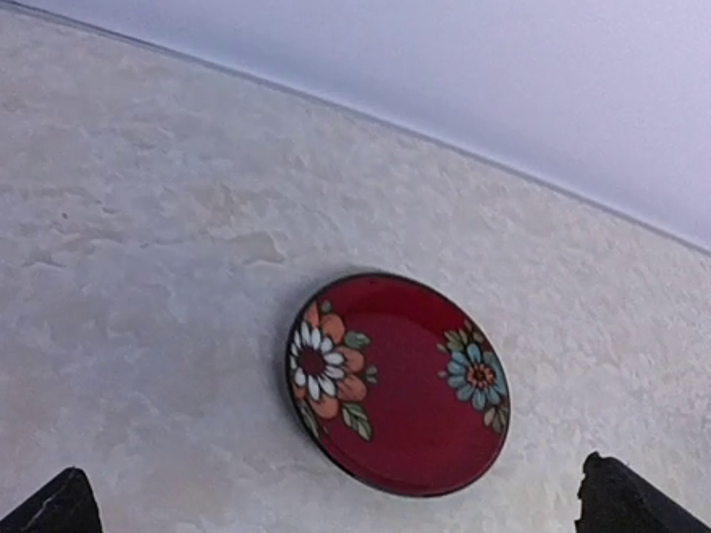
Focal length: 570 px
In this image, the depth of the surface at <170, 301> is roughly 34 centimetres.
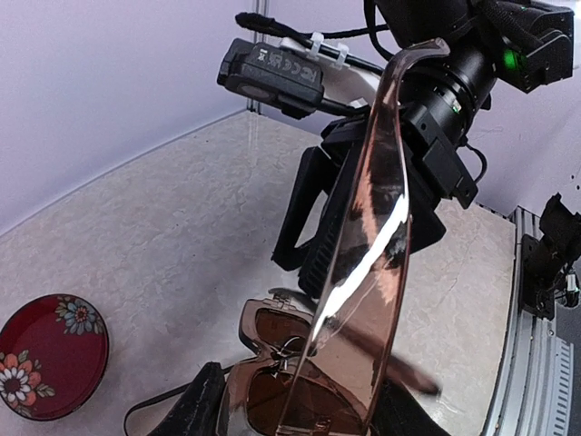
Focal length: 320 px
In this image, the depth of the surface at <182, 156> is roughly 61 centimetres.
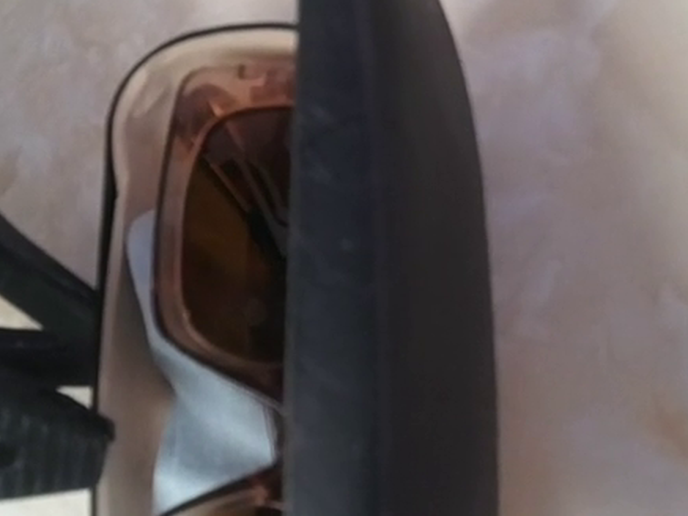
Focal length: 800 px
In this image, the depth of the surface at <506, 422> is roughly 15 centimetres.
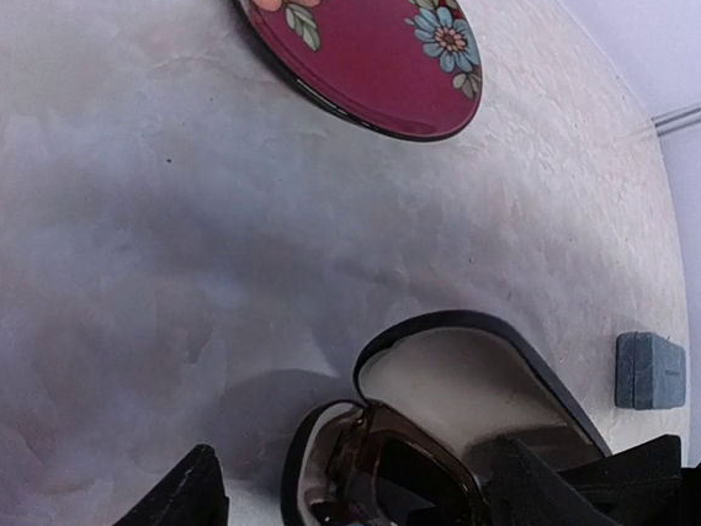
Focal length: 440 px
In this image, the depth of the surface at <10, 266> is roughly 10 centimetres.
